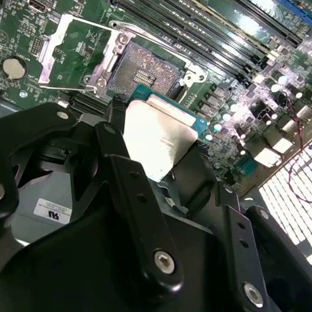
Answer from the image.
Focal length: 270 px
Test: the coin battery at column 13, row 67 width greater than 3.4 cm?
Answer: No
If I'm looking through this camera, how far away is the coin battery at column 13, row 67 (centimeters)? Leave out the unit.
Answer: 24.6
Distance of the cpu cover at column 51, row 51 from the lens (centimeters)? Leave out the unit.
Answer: 19.4
